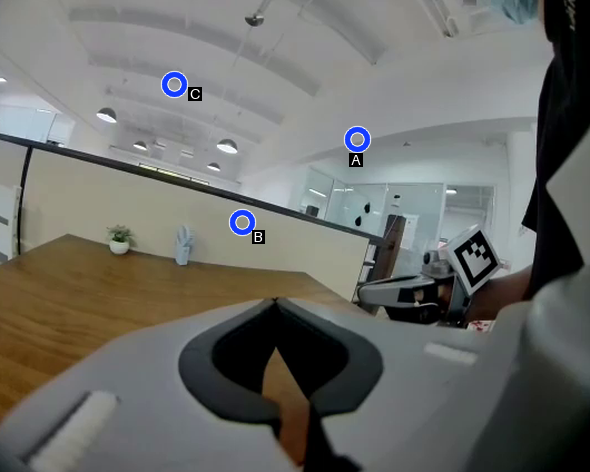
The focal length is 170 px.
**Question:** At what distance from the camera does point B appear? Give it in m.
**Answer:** 0.62 metres

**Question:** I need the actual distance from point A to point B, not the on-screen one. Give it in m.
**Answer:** 2.11 metres

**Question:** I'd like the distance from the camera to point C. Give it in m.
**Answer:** 2.31 metres

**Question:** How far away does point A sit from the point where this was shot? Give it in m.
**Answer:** 1.98 metres

